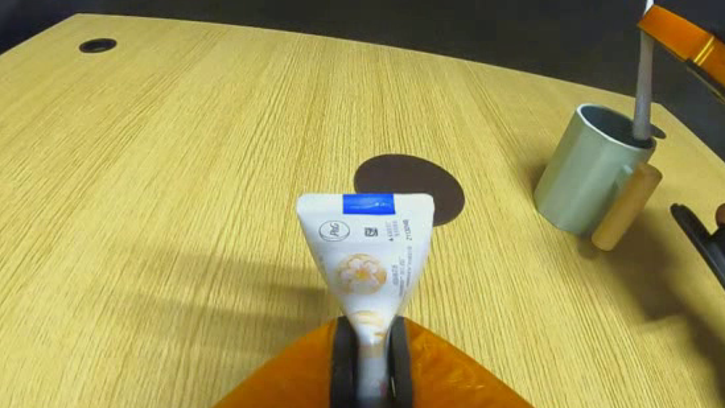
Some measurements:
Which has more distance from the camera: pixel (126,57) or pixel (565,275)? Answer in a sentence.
Pixel (126,57) is further.
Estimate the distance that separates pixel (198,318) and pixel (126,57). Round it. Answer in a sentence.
My estimate is 45cm.
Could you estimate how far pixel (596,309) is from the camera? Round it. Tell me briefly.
Roughly 29cm from the viewpoint.
